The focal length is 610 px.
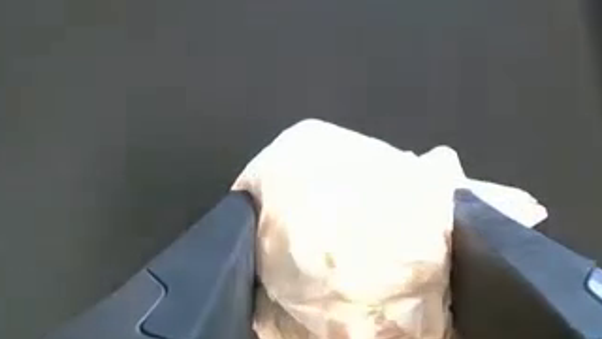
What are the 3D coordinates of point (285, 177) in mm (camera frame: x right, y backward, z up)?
(-3, -102, -1)

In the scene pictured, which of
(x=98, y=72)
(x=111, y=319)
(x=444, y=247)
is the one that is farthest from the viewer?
(x=98, y=72)

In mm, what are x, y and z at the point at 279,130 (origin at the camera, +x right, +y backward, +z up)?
(-6, -187, 12)

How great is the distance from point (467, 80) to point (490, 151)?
23mm

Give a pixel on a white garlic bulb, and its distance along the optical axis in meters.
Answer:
(354, 264), 0.093 meters

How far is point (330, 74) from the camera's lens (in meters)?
0.187

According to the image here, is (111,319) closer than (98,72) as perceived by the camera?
Yes

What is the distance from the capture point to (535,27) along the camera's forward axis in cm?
18.9

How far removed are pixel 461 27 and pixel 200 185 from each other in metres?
0.094

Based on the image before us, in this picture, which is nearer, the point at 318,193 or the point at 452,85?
the point at 318,193

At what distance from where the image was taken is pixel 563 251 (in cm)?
8.3

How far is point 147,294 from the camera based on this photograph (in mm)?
71

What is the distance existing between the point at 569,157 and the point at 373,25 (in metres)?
0.075

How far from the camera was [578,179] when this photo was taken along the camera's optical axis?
0.193m

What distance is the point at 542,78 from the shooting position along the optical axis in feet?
0.625

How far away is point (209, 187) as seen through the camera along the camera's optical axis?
186 mm

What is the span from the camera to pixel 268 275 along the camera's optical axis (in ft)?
0.314
